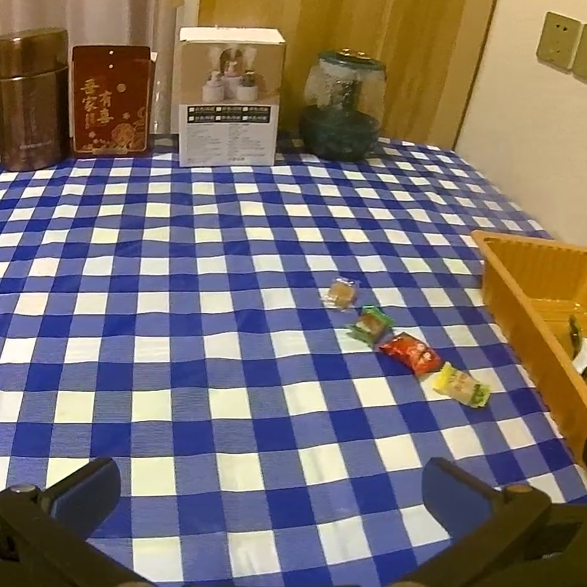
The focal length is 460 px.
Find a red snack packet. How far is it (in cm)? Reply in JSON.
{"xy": [406, 349], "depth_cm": 36.7}
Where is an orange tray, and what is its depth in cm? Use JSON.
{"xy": [537, 281], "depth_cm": 46.2}
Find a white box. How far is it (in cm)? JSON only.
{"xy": [230, 68], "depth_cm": 51.4}
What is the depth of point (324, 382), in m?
0.352
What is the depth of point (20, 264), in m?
0.409
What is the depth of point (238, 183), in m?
0.576
